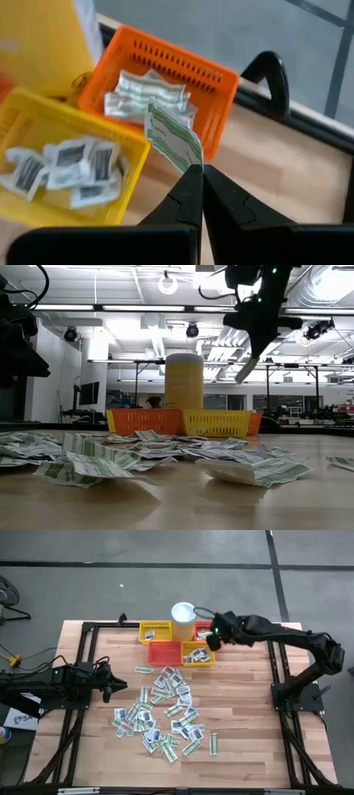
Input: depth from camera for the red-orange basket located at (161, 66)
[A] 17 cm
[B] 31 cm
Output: [B] 31 cm
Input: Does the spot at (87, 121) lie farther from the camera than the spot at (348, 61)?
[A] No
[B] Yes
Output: [A] No
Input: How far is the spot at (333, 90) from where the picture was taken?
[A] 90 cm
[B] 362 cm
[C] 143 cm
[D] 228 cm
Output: [C] 143 cm
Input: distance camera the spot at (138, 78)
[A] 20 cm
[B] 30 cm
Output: [B] 30 cm
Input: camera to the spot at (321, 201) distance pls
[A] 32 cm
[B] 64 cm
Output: [A] 32 cm
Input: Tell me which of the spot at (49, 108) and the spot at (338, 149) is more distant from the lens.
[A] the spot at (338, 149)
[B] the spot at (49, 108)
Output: [A] the spot at (338, 149)
